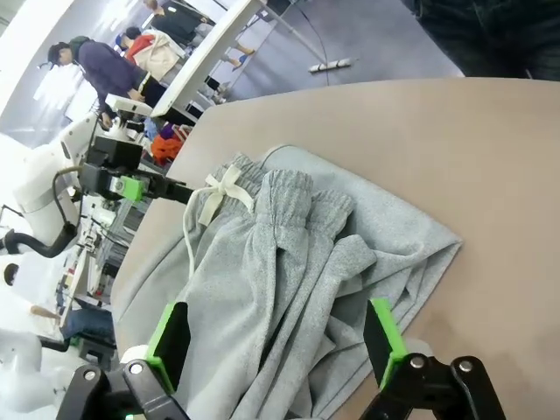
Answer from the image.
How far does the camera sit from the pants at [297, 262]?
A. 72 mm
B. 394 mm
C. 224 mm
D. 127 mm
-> C
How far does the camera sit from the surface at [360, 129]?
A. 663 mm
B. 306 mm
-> B
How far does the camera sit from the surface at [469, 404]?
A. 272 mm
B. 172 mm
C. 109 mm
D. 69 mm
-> D
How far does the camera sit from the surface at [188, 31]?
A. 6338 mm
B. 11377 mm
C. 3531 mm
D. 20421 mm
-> C
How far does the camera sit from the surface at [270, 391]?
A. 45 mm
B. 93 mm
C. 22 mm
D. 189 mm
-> D
